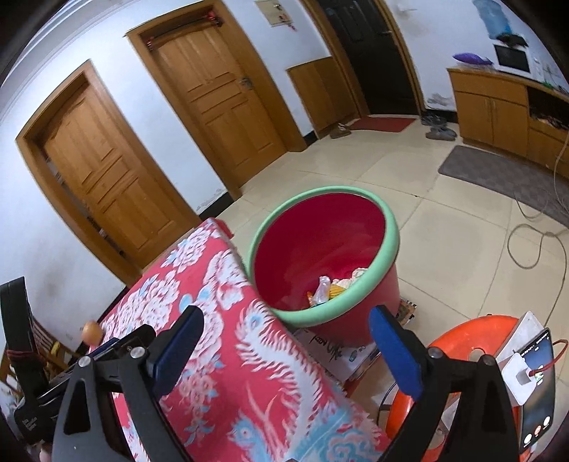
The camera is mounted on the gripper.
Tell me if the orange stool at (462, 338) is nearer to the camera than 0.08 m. No
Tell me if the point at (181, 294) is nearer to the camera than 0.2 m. No
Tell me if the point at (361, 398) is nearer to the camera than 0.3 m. No
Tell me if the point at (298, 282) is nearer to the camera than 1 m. Yes
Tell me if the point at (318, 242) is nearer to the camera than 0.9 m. Yes
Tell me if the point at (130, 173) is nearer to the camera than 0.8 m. No
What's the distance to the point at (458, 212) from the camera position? 0.786 m
